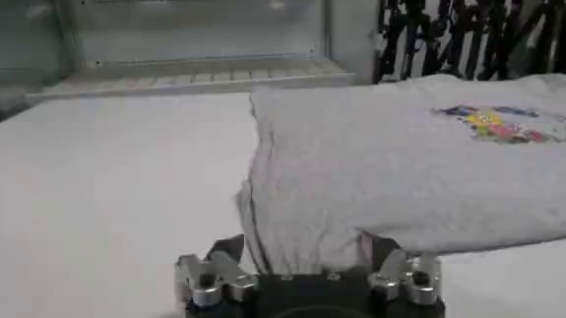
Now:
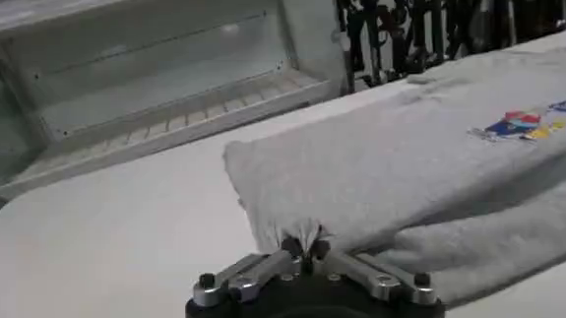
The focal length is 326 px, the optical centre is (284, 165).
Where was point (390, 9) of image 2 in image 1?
[432, 20]
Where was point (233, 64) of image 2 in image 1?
[269, 37]
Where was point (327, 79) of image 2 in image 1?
[353, 72]
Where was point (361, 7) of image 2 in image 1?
[405, 12]
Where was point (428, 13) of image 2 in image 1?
[470, 33]
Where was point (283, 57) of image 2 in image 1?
[318, 43]
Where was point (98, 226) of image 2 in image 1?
[113, 138]
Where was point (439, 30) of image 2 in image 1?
[476, 53]
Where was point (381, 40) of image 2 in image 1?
[416, 48]
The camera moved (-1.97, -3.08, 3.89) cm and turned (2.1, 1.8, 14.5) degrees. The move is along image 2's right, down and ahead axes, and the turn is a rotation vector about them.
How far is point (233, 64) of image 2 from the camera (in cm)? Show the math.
Same point in image 1: (269, 37)
Lens distortion: small
Without the rotation = (269, 37) rotated by (-2.1, -1.8, -14.5) degrees = (229, 59)
Shift in y = 59 - 64 = -5 px, too small to triangulate
Depth: about 121.7 cm
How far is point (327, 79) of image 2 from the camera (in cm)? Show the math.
Same point in image 1: (353, 72)
Lens distortion: small
Without the rotation = (353, 72) rotated by (-2.1, -1.8, -14.5) degrees = (318, 72)
Shift in x = 318 - 327 = -9 px, too small to triangulate
Depth: about 96.0 cm
